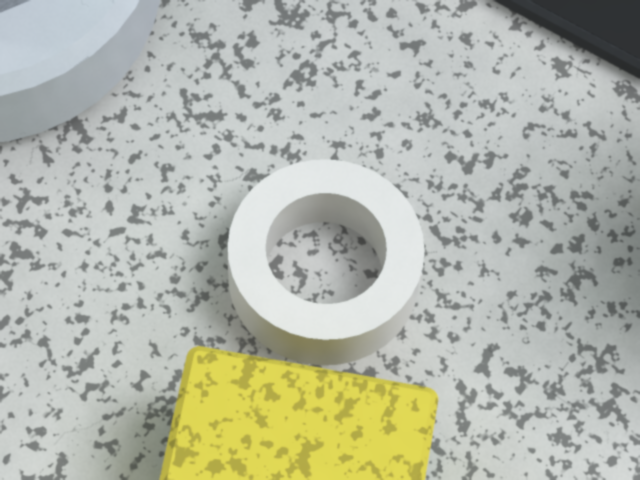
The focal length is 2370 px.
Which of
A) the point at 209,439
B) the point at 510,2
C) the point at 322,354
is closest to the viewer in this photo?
the point at 209,439

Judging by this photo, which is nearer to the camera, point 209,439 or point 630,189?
point 209,439

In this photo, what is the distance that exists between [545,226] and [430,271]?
0.04 m

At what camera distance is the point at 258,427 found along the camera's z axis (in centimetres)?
58.0

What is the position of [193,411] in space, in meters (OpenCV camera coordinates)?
(-0.031, 0.042, 0.581)

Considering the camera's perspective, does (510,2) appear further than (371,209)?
Yes

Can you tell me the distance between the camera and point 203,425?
580mm

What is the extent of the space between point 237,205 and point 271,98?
0.112ft

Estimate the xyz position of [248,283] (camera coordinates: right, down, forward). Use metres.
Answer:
(-0.019, 0.011, 0.618)

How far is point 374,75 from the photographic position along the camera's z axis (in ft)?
2.18

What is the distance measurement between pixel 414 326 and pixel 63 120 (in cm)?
11.2

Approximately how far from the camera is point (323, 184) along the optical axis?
63.0cm

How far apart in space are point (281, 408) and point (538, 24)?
15.4 centimetres

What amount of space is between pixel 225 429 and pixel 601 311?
0.12m

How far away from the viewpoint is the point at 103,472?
2.021 feet

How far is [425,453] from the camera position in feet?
1.90

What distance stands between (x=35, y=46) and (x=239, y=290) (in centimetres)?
8.5

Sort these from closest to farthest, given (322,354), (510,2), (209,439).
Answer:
(209,439) → (322,354) → (510,2)

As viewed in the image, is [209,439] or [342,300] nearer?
[209,439]

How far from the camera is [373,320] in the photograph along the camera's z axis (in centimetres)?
61.5

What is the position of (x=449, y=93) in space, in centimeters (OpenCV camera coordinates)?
(3.6, -4.1, 66.4)

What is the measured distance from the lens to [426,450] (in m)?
0.58

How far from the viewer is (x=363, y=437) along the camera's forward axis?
1.902 feet
